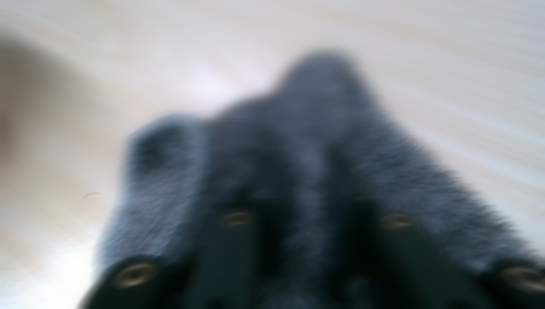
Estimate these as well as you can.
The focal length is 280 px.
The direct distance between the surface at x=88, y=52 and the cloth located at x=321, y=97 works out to 0.143 metres.
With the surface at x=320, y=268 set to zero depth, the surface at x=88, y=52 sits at 0.082 metres.
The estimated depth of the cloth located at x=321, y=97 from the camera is 0.102 metres.
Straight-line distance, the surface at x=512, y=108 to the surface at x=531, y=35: 0.060 metres.
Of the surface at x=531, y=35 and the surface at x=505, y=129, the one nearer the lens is the surface at x=505, y=129.
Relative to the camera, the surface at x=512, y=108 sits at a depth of 0.134 metres.
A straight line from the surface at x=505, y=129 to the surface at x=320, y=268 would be 0.115 metres long.
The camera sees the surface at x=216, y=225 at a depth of 0.065 metres.
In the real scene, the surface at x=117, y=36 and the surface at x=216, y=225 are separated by 0.156 metres, point to point.
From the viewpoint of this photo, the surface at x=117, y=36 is 0.167 metres away.
